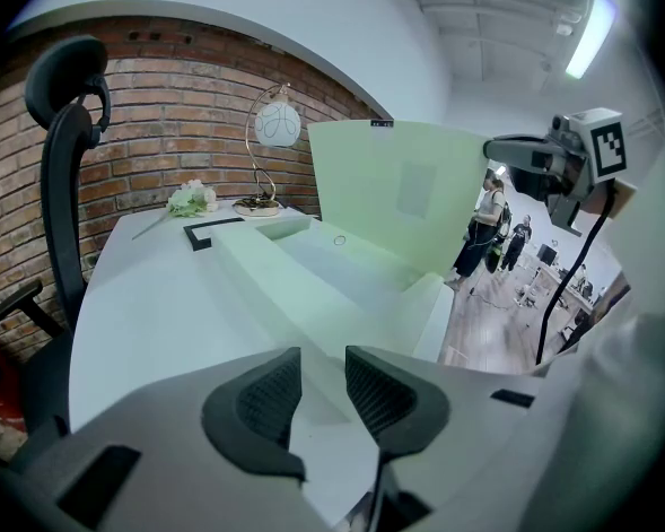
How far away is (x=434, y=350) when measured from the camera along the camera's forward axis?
185 mm

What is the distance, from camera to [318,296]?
15.7cm

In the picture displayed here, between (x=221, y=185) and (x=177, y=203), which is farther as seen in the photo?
(x=221, y=185)

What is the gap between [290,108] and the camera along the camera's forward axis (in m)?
0.363

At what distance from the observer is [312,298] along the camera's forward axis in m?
0.154

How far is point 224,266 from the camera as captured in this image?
0.233 m

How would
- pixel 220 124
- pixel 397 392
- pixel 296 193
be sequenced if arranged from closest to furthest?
1. pixel 397 392
2. pixel 220 124
3. pixel 296 193

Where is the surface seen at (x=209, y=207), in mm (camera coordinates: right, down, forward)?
(-384, -186, 444)

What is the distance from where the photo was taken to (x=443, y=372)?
0.067 metres

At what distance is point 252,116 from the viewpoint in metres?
0.524

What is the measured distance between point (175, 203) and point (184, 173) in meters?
0.210

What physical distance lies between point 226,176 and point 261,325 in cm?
69.5

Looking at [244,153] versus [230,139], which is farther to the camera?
[244,153]

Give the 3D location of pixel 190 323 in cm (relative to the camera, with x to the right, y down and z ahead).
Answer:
(-16.0, 6.6, 15.2)

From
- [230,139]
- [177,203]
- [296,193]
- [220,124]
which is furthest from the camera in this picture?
[296,193]

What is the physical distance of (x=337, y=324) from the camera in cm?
13.9

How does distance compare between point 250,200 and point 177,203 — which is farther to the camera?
point 250,200

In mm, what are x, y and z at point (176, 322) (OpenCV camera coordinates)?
(-177, 65, 146)

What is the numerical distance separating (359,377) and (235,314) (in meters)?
0.160

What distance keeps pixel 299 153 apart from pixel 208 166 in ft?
1.524

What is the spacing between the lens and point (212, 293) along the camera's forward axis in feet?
0.651

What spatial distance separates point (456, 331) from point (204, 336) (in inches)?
65.85

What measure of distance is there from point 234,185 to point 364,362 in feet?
2.626
